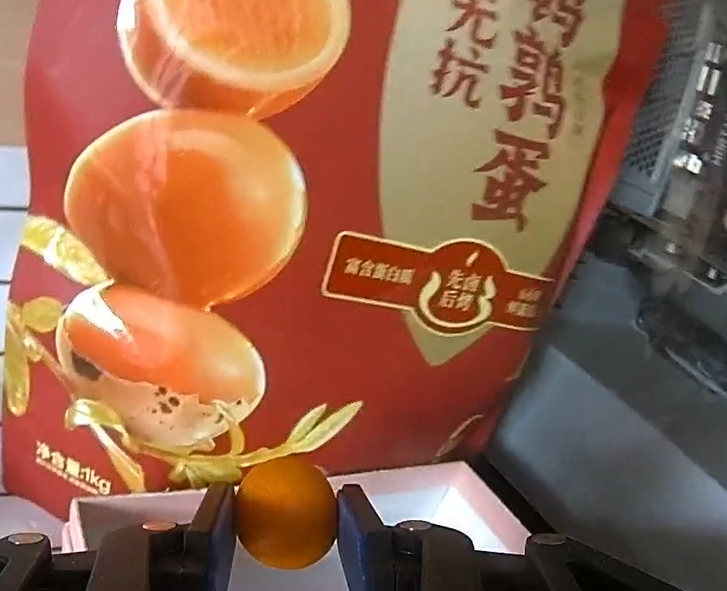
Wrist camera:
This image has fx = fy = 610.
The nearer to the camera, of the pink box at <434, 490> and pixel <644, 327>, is the pink box at <434, 490>.
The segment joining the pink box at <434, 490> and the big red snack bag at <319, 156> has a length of 183 mm.
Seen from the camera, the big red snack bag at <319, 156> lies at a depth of 213 mm.
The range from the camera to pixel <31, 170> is 208 mm.
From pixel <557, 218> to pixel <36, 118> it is 221 mm.
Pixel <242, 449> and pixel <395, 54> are 167 mm apart.
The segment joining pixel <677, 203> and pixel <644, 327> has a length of 83 mm.
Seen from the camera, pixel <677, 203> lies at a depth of 326 mm.
